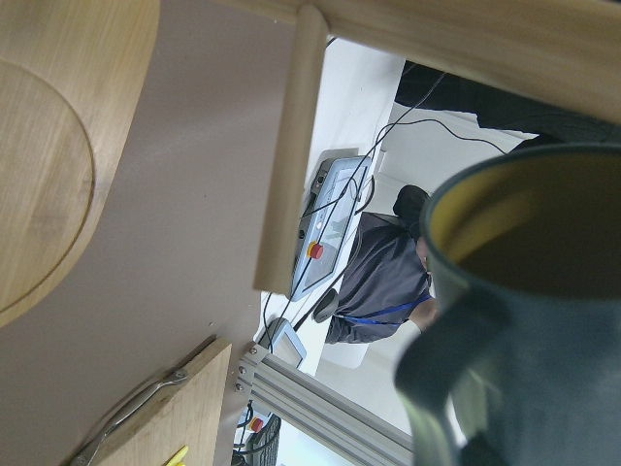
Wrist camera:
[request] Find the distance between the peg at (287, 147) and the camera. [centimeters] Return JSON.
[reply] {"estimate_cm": 12.7}
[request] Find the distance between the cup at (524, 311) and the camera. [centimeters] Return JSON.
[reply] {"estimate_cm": 13.6}
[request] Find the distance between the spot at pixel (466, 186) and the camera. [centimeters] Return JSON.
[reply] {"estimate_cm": 16.9}
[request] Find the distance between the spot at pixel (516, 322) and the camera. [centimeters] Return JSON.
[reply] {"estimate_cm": 14.0}
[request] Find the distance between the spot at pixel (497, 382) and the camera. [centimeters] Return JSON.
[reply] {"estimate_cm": 15.5}
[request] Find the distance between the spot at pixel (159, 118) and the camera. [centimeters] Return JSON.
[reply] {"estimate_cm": 26.8}
